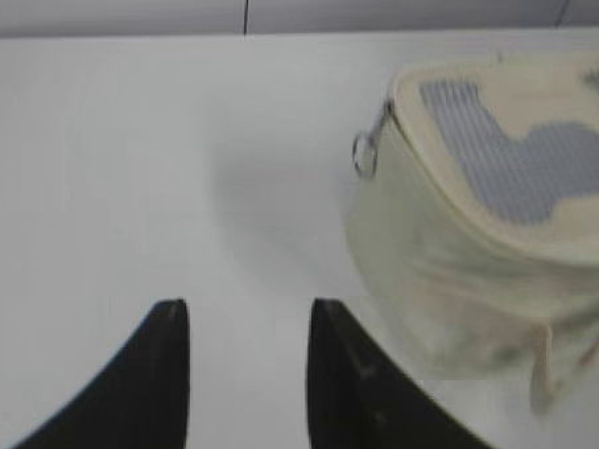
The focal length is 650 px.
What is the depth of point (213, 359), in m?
0.414
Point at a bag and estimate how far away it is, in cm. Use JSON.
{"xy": [472, 256], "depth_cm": 33.9}
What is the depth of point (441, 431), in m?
0.077
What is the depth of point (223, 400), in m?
0.395
